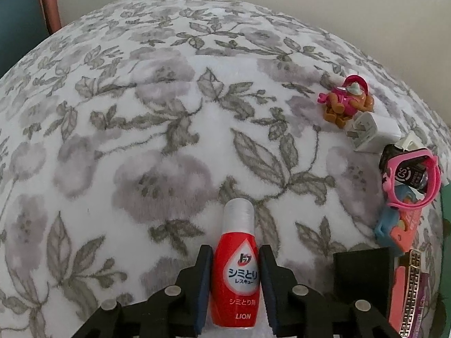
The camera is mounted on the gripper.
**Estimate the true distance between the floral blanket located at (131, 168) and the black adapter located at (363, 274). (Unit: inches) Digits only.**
6.9

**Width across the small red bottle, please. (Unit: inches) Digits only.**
0.9

